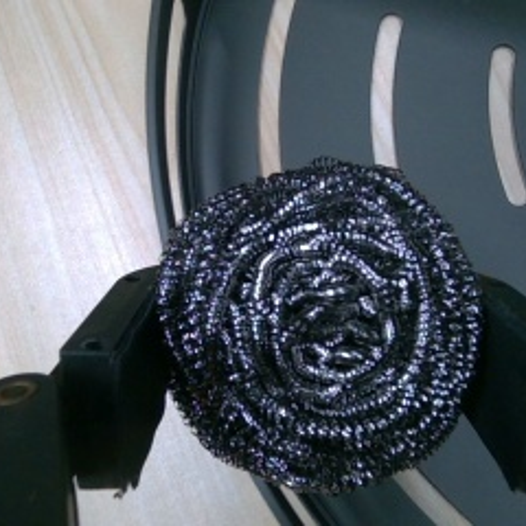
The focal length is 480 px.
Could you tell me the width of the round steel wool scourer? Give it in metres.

Approximately 0.05 m.

